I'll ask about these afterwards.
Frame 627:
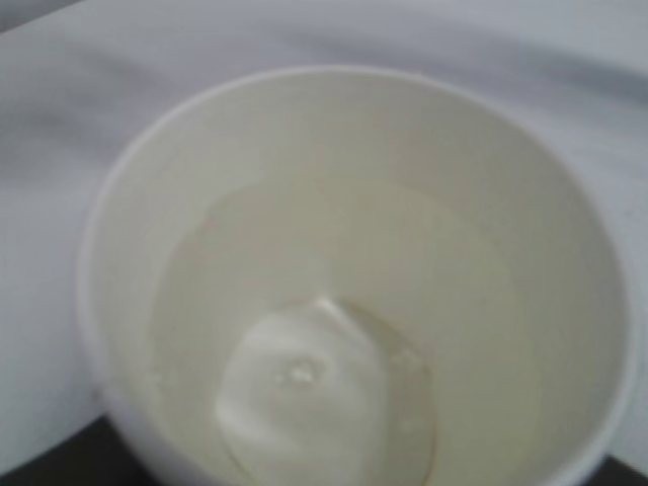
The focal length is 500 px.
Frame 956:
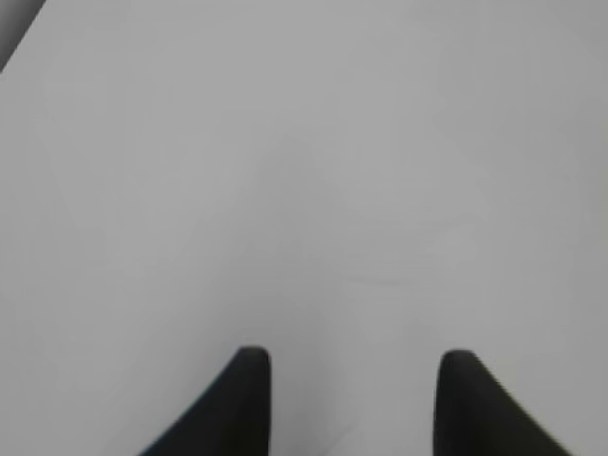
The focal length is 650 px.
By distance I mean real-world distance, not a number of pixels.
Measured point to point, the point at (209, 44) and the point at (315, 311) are 28 centimeters apart.
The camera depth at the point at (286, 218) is 44 centimeters.
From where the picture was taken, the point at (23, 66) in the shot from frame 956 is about 54 centimeters away.
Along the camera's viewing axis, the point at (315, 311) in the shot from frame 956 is 39 centimeters out.
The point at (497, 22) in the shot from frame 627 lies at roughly 44 centimeters from the camera.
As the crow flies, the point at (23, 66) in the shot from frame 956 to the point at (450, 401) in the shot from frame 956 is 52 centimeters.
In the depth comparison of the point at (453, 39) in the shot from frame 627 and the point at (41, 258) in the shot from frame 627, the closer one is the point at (41, 258) in the shot from frame 627.
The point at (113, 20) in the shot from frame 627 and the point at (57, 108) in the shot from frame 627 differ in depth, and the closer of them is the point at (57, 108) in the shot from frame 627.
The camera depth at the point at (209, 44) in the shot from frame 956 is 55 centimeters.
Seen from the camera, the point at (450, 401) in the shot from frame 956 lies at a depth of 10 centimeters.
